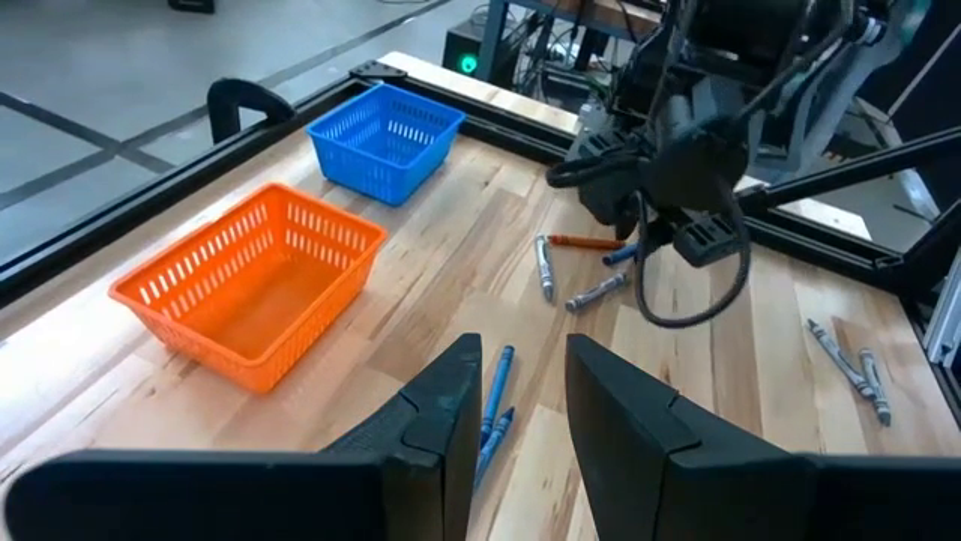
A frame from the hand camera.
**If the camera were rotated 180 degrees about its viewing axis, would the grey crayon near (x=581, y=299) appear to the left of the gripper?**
yes

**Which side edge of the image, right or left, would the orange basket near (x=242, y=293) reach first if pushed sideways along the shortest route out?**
left

